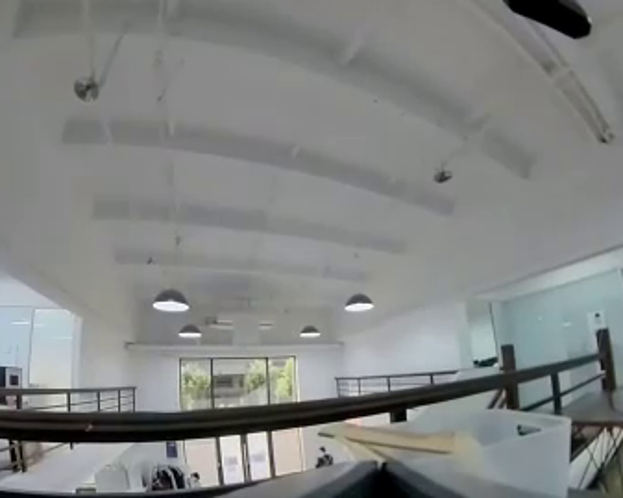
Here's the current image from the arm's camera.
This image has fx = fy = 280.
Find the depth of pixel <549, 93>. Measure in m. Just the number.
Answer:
2.34
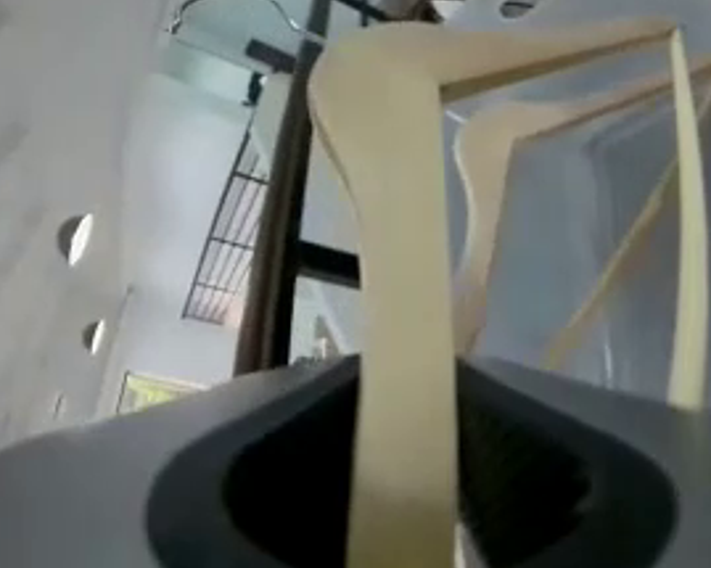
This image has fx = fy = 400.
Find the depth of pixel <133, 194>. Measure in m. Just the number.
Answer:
5.26
